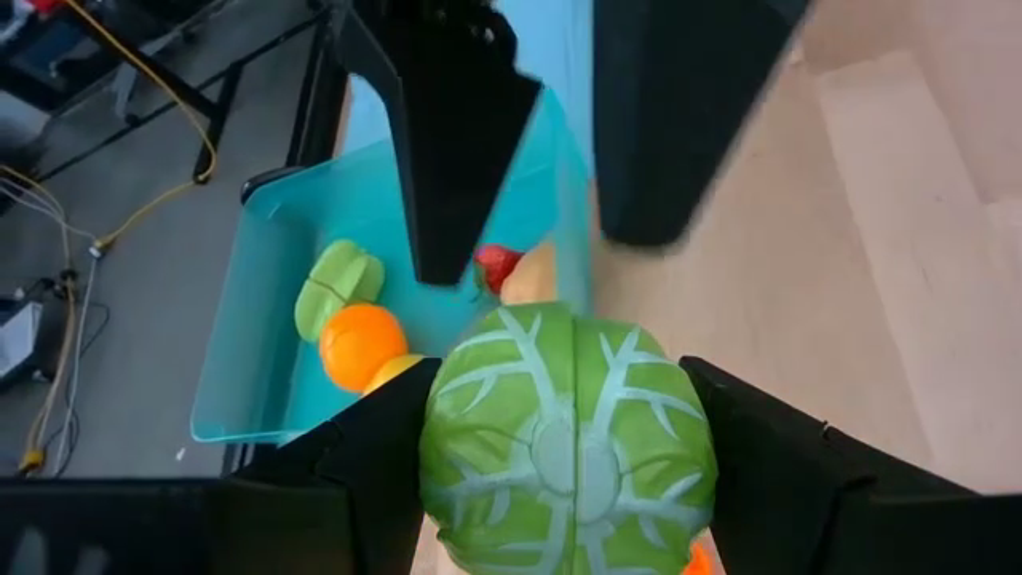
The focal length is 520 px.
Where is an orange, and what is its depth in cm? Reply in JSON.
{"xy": [363, 342], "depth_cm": 30.8}
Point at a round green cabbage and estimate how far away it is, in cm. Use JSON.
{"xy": [566, 448], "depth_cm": 7.2}
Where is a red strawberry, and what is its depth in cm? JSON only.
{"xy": [495, 257], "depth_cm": 30.1}
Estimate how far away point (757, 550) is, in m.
0.08
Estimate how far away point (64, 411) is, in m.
2.26
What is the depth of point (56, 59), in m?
3.15
